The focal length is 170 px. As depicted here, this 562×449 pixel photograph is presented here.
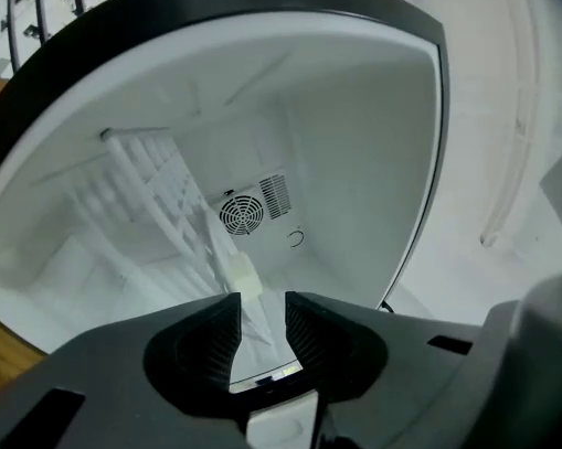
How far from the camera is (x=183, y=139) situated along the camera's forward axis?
0.190m

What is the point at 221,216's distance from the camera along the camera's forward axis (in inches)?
10.58

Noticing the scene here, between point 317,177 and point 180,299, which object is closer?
point 317,177

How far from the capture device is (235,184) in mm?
252

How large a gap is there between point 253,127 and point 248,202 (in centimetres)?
12.1

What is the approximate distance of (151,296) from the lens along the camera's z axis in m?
0.277

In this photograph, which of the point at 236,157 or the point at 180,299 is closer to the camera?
the point at 236,157

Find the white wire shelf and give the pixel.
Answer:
(148, 192)

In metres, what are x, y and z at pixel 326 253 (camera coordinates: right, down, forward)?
(0.095, 0.061, 0.346)

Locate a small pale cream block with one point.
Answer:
(244, 275)

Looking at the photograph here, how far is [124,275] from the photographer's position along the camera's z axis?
0.760ft

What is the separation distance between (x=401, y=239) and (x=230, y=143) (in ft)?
0.849

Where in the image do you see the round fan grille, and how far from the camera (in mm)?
(239, 215), 280 mm

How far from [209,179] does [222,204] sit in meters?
0.047

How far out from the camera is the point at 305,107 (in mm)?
202

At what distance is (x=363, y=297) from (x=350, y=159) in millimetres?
245

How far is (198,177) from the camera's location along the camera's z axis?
0.223 m

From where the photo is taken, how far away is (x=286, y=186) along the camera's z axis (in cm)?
29.0

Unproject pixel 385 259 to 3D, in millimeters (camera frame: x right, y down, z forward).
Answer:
(145, 50, 213)
